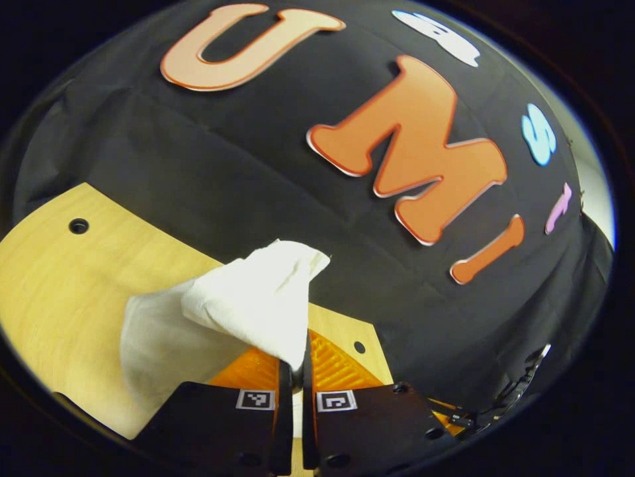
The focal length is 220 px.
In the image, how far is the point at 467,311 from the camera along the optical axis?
482 millimetres

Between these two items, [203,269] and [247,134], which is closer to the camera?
[247,134]

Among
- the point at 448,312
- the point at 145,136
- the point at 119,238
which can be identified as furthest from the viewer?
the point at 448,312

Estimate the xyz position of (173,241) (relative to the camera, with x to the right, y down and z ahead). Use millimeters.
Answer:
(-402, 7, 496)

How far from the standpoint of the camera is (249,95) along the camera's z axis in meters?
0.260

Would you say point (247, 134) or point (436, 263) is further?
point (436, 263)

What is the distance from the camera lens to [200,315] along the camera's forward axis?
131mm

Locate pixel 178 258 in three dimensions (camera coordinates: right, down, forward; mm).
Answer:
(-366, 57, 469)

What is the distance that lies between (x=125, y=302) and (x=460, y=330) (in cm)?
90.6

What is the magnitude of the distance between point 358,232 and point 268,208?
0.616ft

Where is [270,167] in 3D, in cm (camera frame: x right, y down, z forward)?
(-8.1, -14.4, 34.8)

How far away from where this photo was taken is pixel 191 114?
273 mm

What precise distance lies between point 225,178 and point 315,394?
401mm

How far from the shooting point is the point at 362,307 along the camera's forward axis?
0.548m

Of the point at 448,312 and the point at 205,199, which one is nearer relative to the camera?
the point at 205,199

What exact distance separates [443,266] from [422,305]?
5.45 inches

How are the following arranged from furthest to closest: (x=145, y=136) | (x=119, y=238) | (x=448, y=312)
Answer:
(x=448, y=312)
(x=119, y=238)
(x=145, y=136)

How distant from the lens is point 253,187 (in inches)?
14.73

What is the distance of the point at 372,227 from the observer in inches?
16.22

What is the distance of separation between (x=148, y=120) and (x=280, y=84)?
286 millimetres

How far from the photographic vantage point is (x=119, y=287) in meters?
0.274

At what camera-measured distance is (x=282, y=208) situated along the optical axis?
40.3cm

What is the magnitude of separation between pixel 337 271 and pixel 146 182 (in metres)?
0.519
